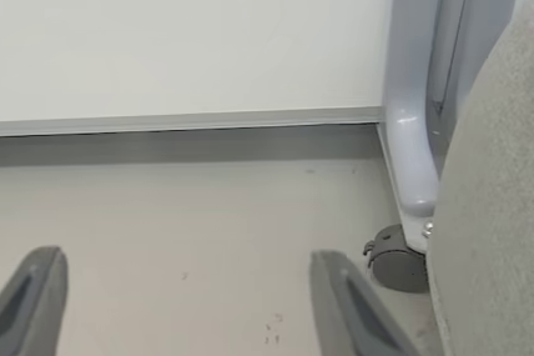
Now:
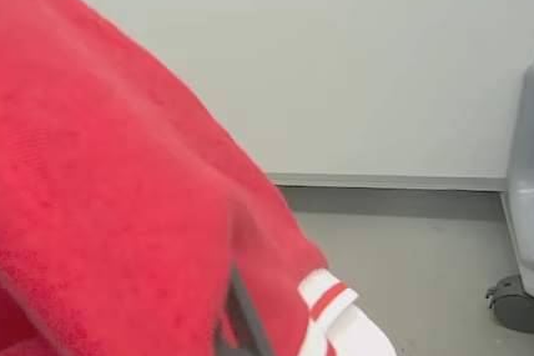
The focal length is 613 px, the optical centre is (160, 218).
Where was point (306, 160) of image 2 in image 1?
[150, 99]
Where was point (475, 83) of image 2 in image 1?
out of view
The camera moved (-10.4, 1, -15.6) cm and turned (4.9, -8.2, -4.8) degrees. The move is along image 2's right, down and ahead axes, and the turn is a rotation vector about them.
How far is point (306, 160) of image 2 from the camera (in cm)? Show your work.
Match in image 1: (150, 99)
Lens distortion: small
With the camera's turn undone = (150, 99) rotated by (-4.9, 8.2, 4.8) degrees = (245, 155)
Parallax in x = 245 - 306 = -61 px
Pixels from centre = 245 - 160 = 85 px
Depth = (focal length * move right - pixels from centre * move ahead) / parallax = (613 * (-10.4) - 85 * (-15.6)) / (-61) = (-6375.2 - (-1326)) / (-61) = -5049.2 / (-61) = 82.8 cm
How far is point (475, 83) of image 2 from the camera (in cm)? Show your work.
Match in image 1: out of view, so can't triangulate
Depth by eye ~ 71.0 cm
